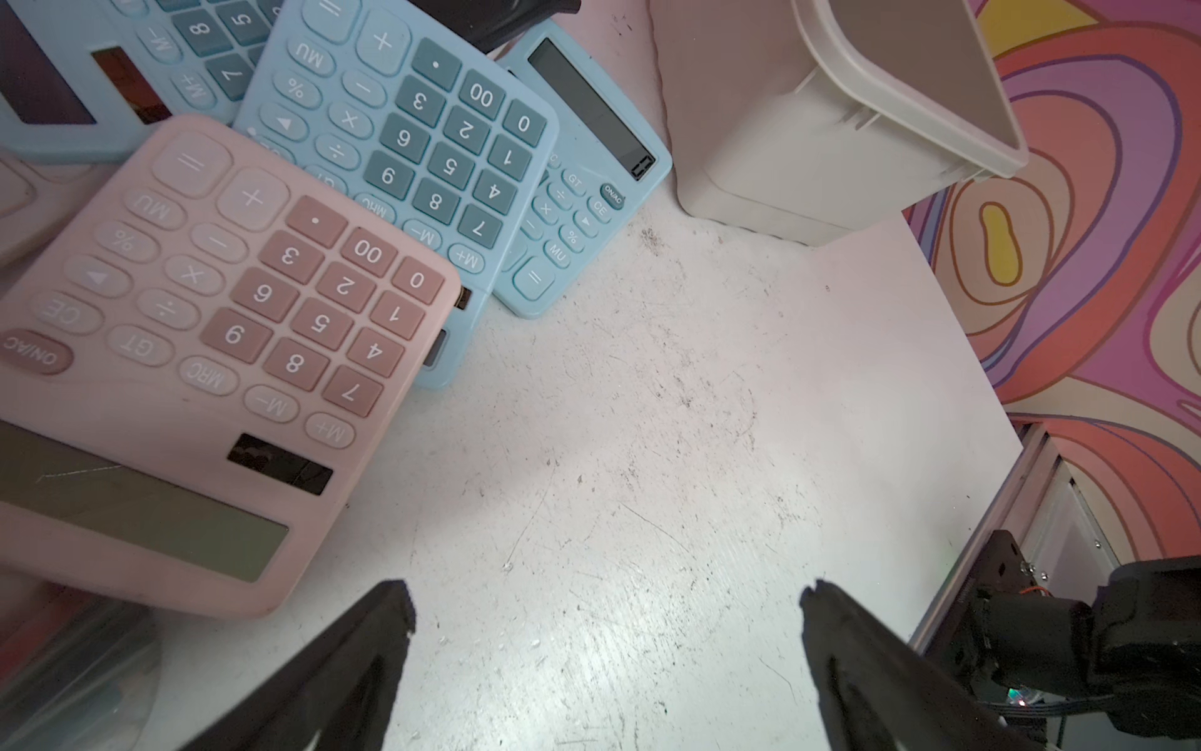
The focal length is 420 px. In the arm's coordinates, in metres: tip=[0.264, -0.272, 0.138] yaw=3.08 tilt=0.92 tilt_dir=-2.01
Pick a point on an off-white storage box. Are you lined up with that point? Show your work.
Off-white storage box: pixel (840, 105)
Where the gripper would land if it went straight down: (485, 571)
Gap right in the picture ≈ 0.142 m
Gap up in the picture ≈ 0.219 m
Picture right, in the arm's axes = (cos(yaw), sin(yaw)) = (cos(3.08), sin(3.08)) = (-0.998, 0.062)
Picture up, in the arm's axes = (-sin(yaw), cos(yaw)) = (-0.062, -0.998)
Move = gap right × picture right + gap up × picture up = 0.142 × (-0.998, 0.062) + 0.219 × (-0.062, -0.998) = (-0.155, -0.210) m
Goal = tip + move = (0.264, -0.272) + (-0.155, -0.210) = (0.109, -0.482) m
Length of the move = √((-0.155)² + (-0.210)²) = 0.261 m
Lined up (within 0.02 m)? 0.261 ≥ 0.02, so no
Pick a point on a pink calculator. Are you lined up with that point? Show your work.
Pink calculator: pixel (222, 321)
Where the gripper would land if it went straight down: (485, 571)
Gap right in the picture ≈ -0.110 m
Gap up in the picture ≈ 0.082 m
Picture right, in the arm's axes = (cos(yaw), sin(yaw)) = (cos(3.08), sin(3.08)) = (-0.998, 0.062)
Picture up, in the arm's axes = (-sin(yaw), cos(yaw)) = (-0.062, -0.998)
Move = gap right × picture right + gap up × picture up = -0.110 × (-0.998, 0.062) + 0.082 × (-0.062, -0.998) = (0.105, -0.089) m
Goal = tip + move = (0.264, -0.272) + (0.105, -0.089) = (0.369, -0.361) m
Length of the move = √(0.105² + (-0.089)²) = 0.138 m
Lined up (within 0.02 m)? 0.138 ≥ 0.02, so no
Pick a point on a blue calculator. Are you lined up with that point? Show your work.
Blue calculator: pixel (377, 100)
Where the gripper would land if it went straight down: (485, 571)
Gap right in the picture ≈ -0.076 m
Gap up in the picture ≈ 0.181 m
Picture right, in the arm's axes = (cos(yaw), sin(yaw)) = (cos(3.08), sin(3.08)) = (-0.998, 0.062)
Picture up, in the arm's axes = (-sin(yaw), cos(yaw)) = (-0.062, -0.998)
Move = gap right × picture right + gap up × picture up = -0.076 × (-0.998, 0.062) + 0.181 × (-0.062, -0.998) = (0.065, -0.185) m
Goal = tip + move = (0.264, -0.272) + (0.065, -0.185) = (0.329, -0.457) m
Length of the move = √(0.065² + (-0.185)²) = 0.196 m
Lined up (within 0.02 m)? 0.196 ≥ 0.02, so no
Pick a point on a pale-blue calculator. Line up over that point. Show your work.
Pale-blue calculator: pixel (106, 66)
Where the gripper would land if it went straight down: (485, 571)
Gap right in the picture ≈ -0.171 m
Gap up in the picture ≈ 0.176 m
Picture right, in the arm's axes = (cos(yaw), sin(yaw)) = (cos(3.08), sin(3.08)) = (-0.998, 0.062)
Picture up, in the arm's axes = (-sin(yaw), cos(yaw)) = (-0.062, -0.998)
Move = gap right × picture right + gap up × picture up = -0.171 × (-0.998, 0.062) + 0.176 × (-0.062, -0.998) = (0.160, -0.186) m
Goal = tip + move = (0.264, -0.272) + (0.160, -0.186) = (0.424, -0.458) m
Length of the move = √(0.160² + (-0.186)²) = 0.245 m
Lined up before the move (within 0.02 m)? 0.245 ≥ 0.02, so no
